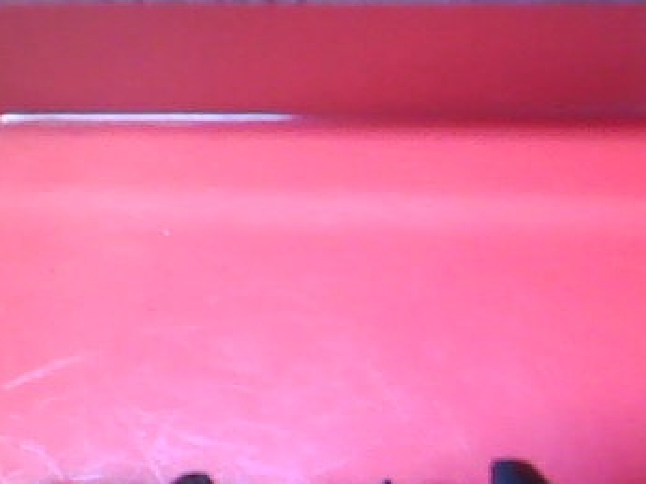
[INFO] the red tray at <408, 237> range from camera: 18.7 cm
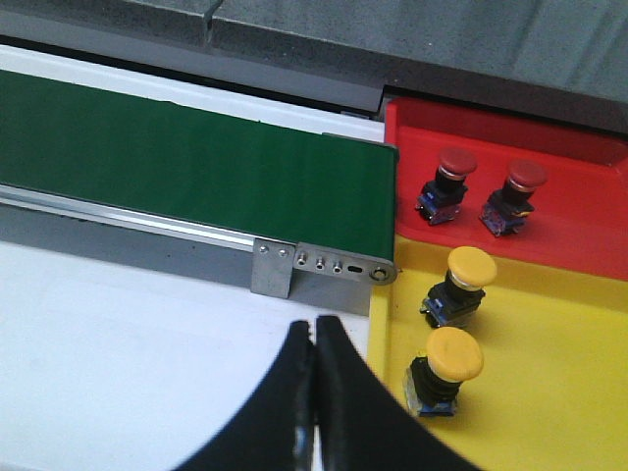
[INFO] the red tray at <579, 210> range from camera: 55.6 cm
